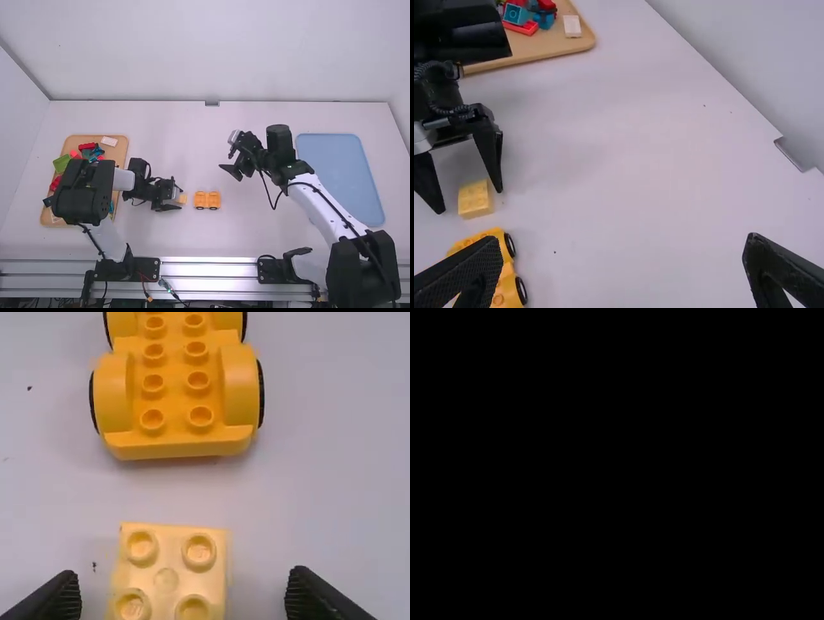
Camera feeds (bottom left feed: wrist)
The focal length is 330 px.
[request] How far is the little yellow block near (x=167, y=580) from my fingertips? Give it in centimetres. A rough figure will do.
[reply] about 1 centimetre
